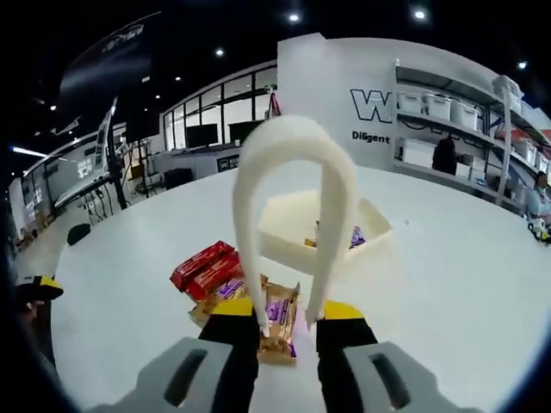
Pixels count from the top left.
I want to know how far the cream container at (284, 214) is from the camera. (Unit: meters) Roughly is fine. Approx. 0.33 m.
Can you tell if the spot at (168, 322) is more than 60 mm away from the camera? Yes.
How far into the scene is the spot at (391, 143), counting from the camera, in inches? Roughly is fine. Approx. 73 in.
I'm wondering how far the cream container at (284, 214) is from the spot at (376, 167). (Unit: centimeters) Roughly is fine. Approx. 219 cm.
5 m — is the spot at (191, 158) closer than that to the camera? Yes.
